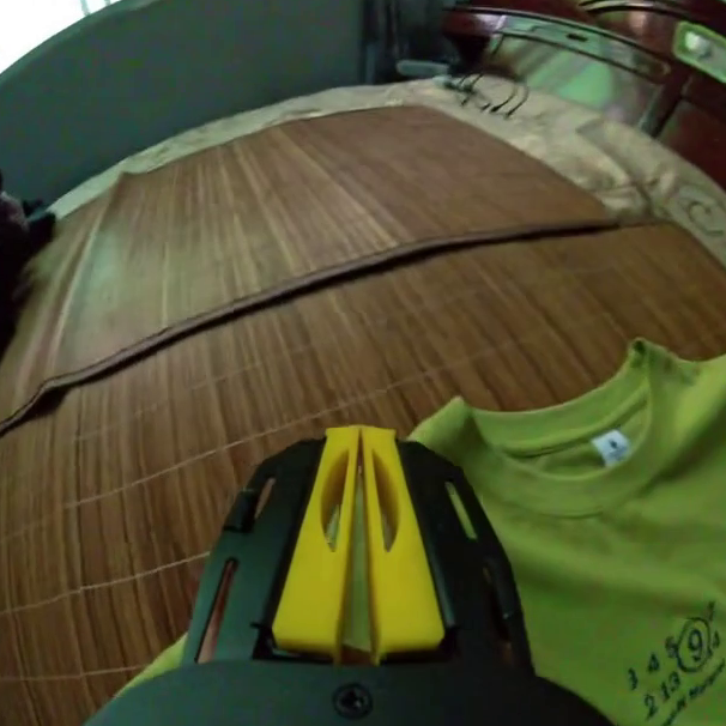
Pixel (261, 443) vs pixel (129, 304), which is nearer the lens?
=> Pixel (261, 443)
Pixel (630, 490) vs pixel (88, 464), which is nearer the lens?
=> Pixel (630, 490)
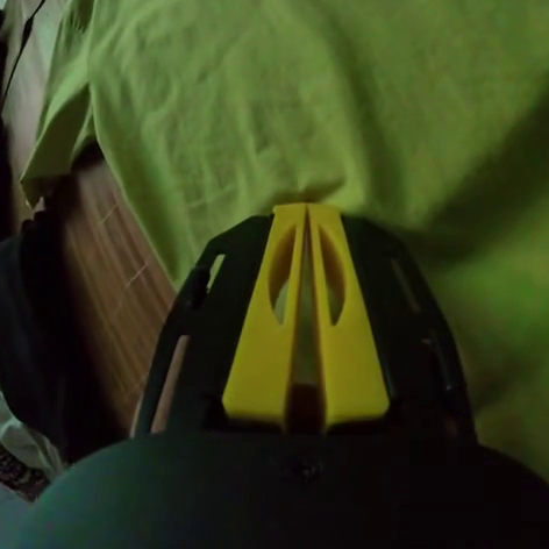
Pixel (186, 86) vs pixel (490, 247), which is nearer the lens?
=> Pixel (490, 247)
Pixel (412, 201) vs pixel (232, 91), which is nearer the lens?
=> Pixel (412, 201)
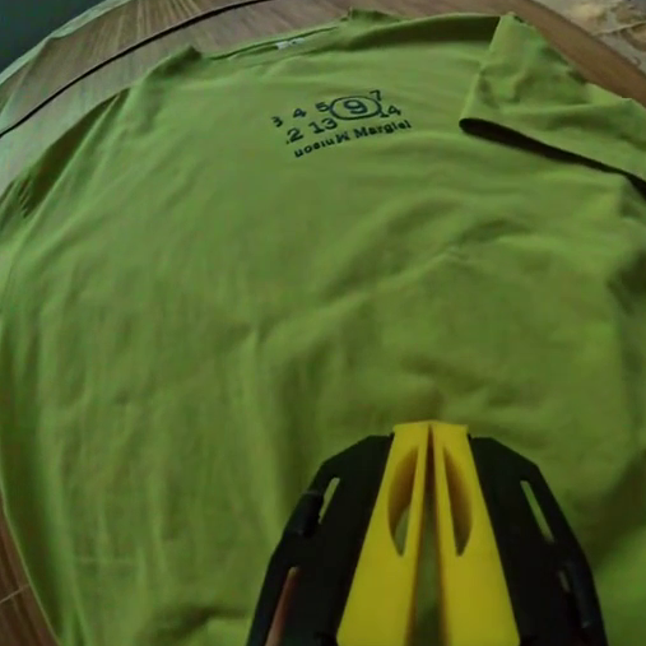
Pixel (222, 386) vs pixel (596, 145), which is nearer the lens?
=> Pixel (222, 386)
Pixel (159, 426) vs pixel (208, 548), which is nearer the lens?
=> Pixel (208, 548)
